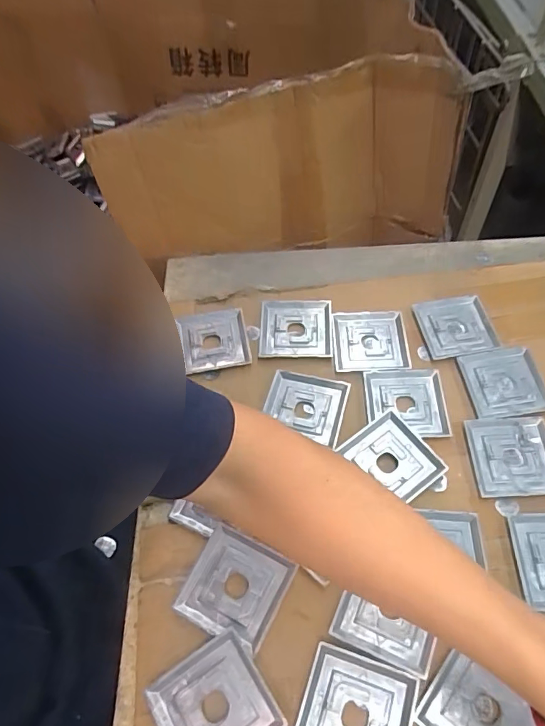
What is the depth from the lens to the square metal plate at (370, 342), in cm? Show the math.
Opposite edges: (332, 342), (406, 342)
Physical size across the line of sight ≈ 9.4 cm
Apparent size = 406 − 332 = 74 px
Focal length ≈ 460 px
Distance = focal length × physical size ÷ apparent size = 460 × 9.4 ÷ 74 = 58.4 cm
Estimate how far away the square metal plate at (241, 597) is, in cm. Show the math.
Opposite edges: (255, 543), (208, 634)
Physical size across the line of sight ≈ 9.9 cm
Apparent size = √((255 − 208)² + (634 − 543)²) = 102 px
Distance = focal length × physical size ÷ apparent size = 460 × 9.9 ÷ 102 = 44.6 cm
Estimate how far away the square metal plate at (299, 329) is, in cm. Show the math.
Opposite edges: (259, 330), (330, 330)
Physical size across the line of sight ≈ 9.1 cm
Apparent size = 330 − 259 = 71 px
Distance = focal length × physical size ÷ apparent size = 460 × 9.1 ÷ 71 = 59.0 cm
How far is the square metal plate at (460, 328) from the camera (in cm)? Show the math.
Opposite edges: (420, 334), (487, 318)
Physical size across the line of sight ≈ 8.9 cm
Apparent size = √((487 − 420)² + (334 − 318)²) = 69 px
Distance = focal length × physical size ÷ apparent size = 460 × 8.9 ÷ 69 = 59.3 cm
